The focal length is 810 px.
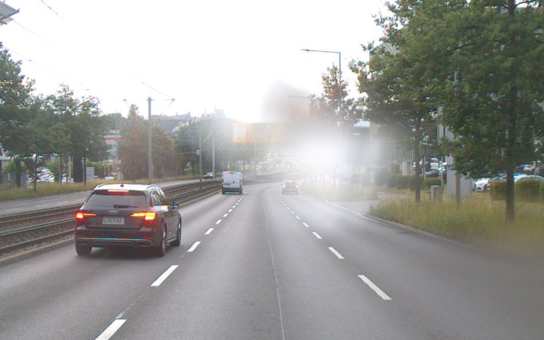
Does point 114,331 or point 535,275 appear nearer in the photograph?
point 114,331

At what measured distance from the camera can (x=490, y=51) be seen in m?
20.0

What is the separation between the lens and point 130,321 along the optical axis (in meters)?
8.93

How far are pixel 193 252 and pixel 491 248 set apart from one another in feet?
21.8

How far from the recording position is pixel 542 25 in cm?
1921

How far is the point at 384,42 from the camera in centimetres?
3384

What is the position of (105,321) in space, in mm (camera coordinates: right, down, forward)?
(-1831, 1591, 8876)

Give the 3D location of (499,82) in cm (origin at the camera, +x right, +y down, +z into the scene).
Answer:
(566, -207, 2006)

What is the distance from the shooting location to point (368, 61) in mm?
34791

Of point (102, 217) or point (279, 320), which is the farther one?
point (102, 217)

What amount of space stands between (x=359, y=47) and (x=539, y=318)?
84.0 feet

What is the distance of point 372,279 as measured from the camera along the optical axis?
12.9 metres

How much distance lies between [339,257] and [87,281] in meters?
6.06

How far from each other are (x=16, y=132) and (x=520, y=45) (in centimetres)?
5338

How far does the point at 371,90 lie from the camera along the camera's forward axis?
3157cm

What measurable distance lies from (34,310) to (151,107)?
51.7 metres

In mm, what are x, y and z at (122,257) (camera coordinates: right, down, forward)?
(-2803, 1576, 15132)

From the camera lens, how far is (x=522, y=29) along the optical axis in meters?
19.7

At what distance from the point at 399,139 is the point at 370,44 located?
4.17 m

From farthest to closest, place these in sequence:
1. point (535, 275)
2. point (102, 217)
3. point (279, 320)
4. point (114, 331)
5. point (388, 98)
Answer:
point (388, 98)
point (102, 217)
point (535, 275)
point (279, 320)
point (114, 331)

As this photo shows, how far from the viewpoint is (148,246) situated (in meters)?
15.0

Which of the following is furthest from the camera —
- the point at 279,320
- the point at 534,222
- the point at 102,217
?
the point at 534,222

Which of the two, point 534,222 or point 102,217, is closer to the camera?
point 102,217
